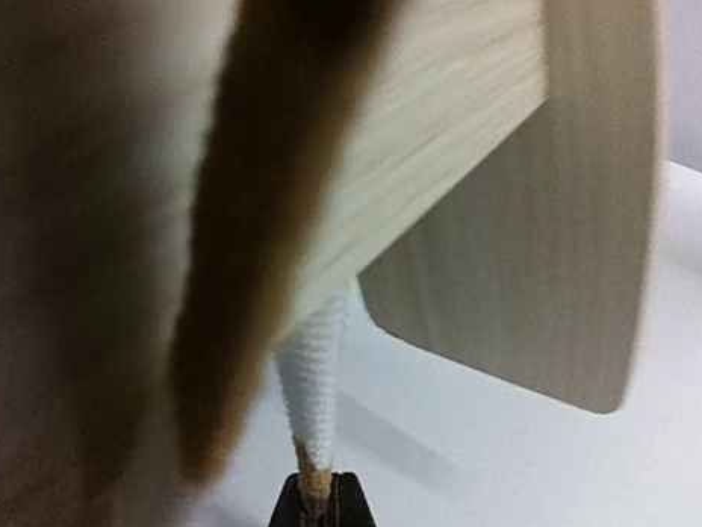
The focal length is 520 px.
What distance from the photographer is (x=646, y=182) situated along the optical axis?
0.071 metres

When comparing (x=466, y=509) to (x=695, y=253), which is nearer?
(x=466, y=509)

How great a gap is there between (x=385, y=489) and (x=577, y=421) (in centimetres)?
8.1

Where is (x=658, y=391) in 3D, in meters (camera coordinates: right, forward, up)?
(0.134, 0.193, -0.057)

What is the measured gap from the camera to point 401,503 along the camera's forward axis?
0.538 ft

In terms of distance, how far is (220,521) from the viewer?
15.7 centimetres

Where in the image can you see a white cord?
[315,379]

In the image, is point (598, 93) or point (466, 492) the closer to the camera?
point (598, 93)

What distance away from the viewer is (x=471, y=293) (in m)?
0.106

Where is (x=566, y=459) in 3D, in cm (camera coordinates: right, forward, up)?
(8.1, 17.3, -7.4)

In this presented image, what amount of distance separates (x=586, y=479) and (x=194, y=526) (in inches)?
5.48

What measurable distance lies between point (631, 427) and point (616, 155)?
0.155 metres

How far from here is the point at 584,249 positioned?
0.084m

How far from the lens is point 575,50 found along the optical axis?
2.60 inches

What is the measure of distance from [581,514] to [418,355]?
96 millimetres

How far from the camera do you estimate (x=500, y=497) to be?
6.42 inches

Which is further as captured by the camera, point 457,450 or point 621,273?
point 457,450

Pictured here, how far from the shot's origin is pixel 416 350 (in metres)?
0.221
